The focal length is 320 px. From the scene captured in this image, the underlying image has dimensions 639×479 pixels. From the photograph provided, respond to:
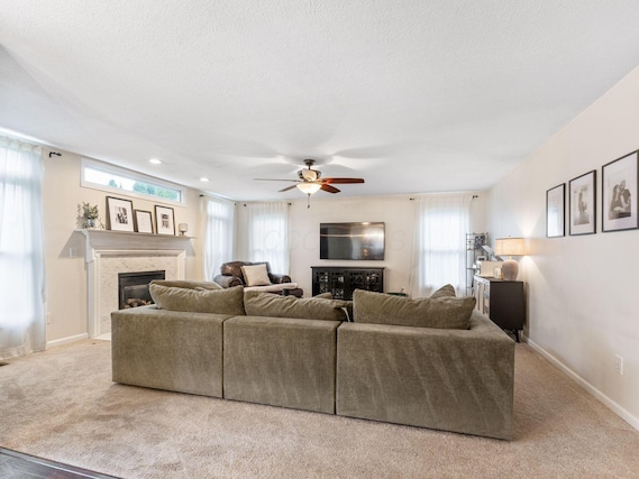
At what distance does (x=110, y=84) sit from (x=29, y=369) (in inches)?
113

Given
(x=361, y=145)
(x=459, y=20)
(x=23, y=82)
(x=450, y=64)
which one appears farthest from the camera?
(x=361, y=145)

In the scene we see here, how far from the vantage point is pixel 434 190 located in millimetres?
6193

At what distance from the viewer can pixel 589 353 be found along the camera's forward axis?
8.49 ft

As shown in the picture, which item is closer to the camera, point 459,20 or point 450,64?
point 459,20

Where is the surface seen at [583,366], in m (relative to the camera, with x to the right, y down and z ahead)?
(2.31, 1.11, 2.67)

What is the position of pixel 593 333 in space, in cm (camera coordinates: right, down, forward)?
(227, 78, 252)

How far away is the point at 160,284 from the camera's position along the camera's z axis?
124 inches

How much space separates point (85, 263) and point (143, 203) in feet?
4.19

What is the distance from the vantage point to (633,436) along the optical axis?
1946 millimetres

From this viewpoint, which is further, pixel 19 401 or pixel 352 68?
pixel 19 401

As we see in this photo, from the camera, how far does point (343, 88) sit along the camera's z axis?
2.39 m

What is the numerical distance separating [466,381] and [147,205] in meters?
5.22

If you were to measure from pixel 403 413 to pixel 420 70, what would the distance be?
2.31 metres

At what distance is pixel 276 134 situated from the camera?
333cm

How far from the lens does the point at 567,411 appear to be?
2278mm

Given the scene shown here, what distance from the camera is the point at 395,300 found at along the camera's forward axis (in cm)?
231

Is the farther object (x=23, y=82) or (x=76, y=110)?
(x=76, y=110)

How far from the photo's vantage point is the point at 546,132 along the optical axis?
3.12 meters

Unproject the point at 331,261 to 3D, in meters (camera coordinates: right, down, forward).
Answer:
(0.30, 0.51, 7.19)

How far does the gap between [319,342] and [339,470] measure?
0.78 meters

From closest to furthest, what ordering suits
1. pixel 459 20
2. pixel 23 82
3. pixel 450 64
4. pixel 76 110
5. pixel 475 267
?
pixel 459 20 → pixel 450 64 → pixel 23 82 → pixel 76 110 → pixel 475 267

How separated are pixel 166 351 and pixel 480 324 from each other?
2.47 metres
